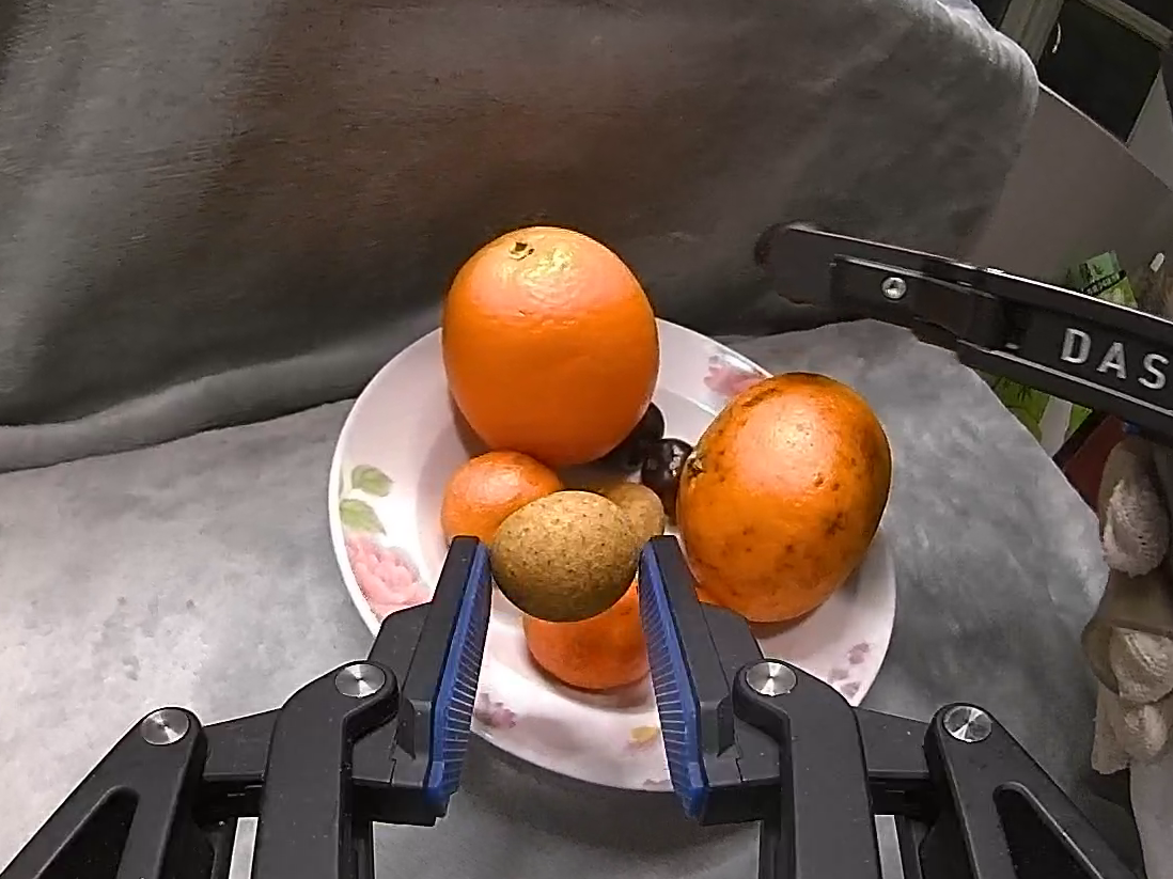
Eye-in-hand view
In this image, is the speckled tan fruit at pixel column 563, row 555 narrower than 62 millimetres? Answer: Yes
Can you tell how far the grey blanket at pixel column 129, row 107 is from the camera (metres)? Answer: The camera is 0.129 metres from the grey blanket at pixel column 129, row 107.
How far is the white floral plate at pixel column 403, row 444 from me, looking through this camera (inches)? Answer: About 7.7 inches.
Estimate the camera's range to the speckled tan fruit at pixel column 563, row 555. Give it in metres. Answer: Roughly 0.112 metres.
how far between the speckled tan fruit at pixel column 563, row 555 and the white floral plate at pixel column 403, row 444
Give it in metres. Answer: About 0.097 metres.
